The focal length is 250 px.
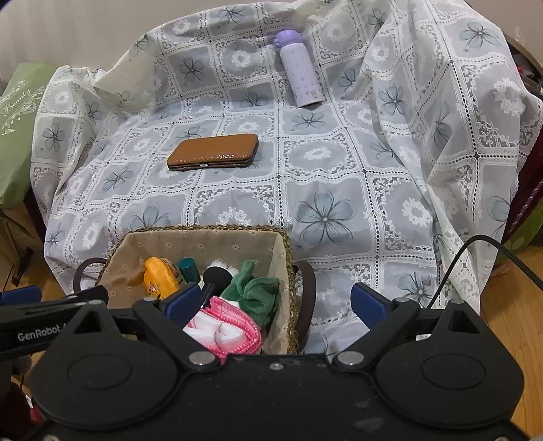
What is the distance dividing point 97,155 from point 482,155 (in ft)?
2.278

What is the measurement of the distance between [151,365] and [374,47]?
605mm

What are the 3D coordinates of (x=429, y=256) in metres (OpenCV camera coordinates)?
(0.187, 0.039, 0.274)

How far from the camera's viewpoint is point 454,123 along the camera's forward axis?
216 millimetres

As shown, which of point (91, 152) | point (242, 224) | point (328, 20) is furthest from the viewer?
point (91, 152)

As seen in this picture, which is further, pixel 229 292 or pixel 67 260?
pixel 67 260

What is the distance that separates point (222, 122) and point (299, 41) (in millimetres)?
253

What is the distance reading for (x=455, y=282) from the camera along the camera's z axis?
255mm

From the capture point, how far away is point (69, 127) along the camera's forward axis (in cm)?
41.5

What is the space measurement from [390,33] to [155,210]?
1.840 feet

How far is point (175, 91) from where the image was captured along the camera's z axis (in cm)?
55.2

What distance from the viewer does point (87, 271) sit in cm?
32.4

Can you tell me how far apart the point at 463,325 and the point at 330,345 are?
185mm

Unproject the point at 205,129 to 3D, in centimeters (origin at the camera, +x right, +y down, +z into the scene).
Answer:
(-15.4, -20.4, 49.6)

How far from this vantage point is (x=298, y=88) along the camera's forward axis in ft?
1.594

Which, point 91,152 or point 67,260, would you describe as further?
point 91,152

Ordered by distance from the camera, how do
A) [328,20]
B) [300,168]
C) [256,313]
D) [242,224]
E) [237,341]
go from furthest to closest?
[328,20] → [300,168] → [242,224] → [256,313] → [237,341]

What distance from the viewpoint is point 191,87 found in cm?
54.3

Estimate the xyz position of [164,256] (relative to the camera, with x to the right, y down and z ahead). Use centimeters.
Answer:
(-15.9, 4.3, 32.8)

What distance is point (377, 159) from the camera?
1.137 ft

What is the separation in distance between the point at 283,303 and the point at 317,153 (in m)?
0.239

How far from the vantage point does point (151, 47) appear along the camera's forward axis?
17.59 inches

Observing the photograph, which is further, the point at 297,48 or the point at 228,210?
the point at 297,48
